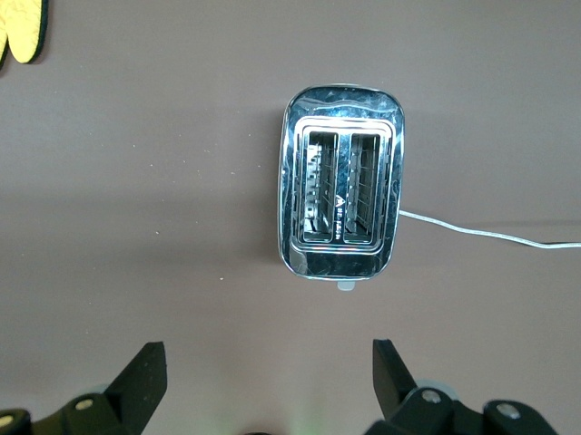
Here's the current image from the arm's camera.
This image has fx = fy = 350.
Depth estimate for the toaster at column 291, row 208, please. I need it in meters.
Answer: 0.442
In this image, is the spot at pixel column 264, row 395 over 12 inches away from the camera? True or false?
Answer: true
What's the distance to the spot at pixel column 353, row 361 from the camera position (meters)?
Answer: 0.674
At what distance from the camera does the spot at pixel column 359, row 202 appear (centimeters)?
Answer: 50.8
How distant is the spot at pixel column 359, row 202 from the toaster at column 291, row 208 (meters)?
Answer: 0.118
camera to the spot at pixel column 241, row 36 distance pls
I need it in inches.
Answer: 22.4
